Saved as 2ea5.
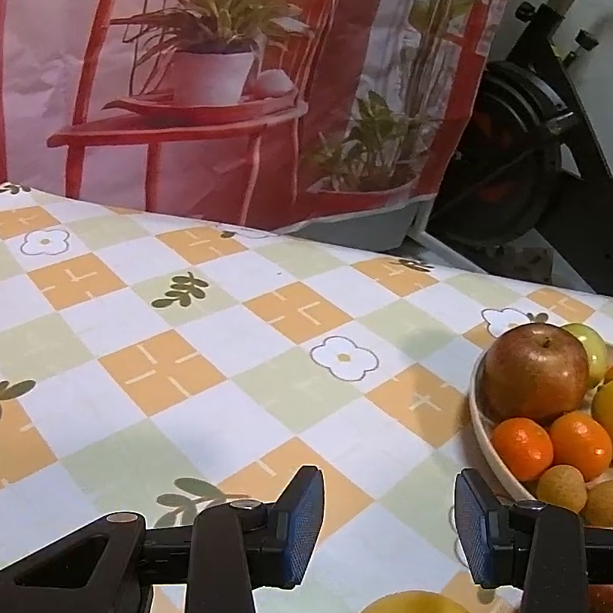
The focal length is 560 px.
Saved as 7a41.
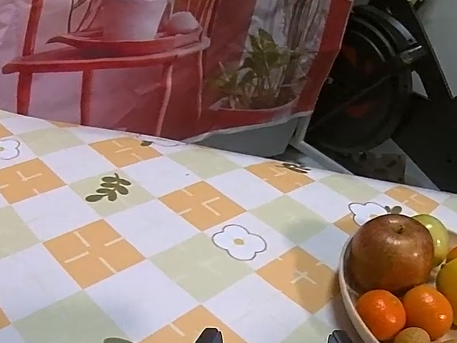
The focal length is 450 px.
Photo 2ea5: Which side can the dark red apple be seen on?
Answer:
Right.
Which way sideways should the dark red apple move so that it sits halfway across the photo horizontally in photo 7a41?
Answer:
Left.
